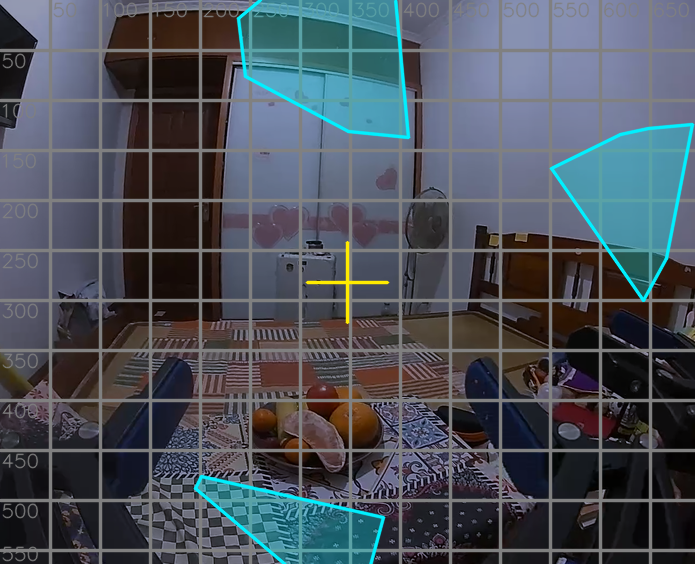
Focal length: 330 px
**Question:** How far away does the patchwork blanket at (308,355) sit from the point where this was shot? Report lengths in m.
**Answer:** 1.2

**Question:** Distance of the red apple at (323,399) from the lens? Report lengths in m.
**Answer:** 0.4

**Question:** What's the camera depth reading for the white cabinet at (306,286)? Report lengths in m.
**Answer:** 2.0

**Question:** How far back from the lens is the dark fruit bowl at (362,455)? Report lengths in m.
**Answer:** 0.4

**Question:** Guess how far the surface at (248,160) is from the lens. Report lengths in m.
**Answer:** 2.2

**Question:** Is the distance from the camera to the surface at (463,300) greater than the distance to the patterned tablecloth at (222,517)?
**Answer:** yes

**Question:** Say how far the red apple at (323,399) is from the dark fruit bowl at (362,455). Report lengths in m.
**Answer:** 0.1

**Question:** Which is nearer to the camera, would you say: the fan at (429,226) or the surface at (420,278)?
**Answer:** fan at (429,226)

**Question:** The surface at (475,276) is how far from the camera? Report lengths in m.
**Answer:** 1.9

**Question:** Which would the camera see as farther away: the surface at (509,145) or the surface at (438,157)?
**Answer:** surface at (438,157)

